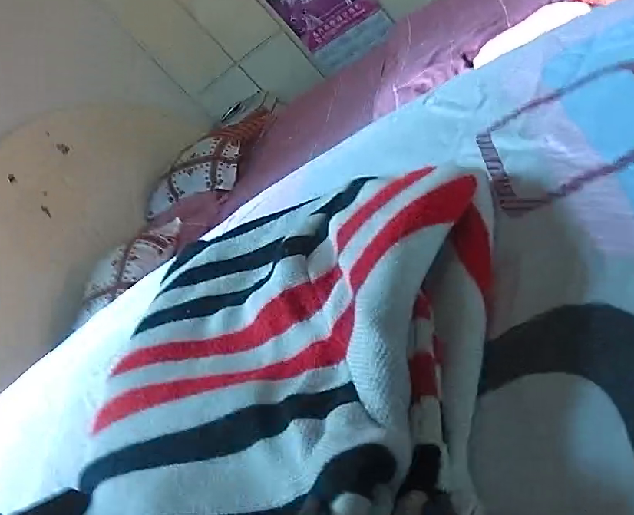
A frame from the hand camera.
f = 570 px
Which sits further from the lens, point x=527, y=192 or point x=61, y=410?
Point x=61, y=410 is further away.
Which sits further from the lens, point x=590, y=288 or point x=374, y=360?
Point x=590, y=288 is further away.
Which sits further from the lens, point x=90, y=147 or point x=314, y=46?
Point x=314, y=46 is further away.
Has point x=269, y=100 got more than 1000mm of space between it and the camera?
Yes
How far does point x=314, y=46 sit from point x=374, y=360? (Unit: mm)
approx 2632mm
Any idea how far point x=61, y=410 is from point x=590, y=288? (Unit: mm)
I get 512mm.
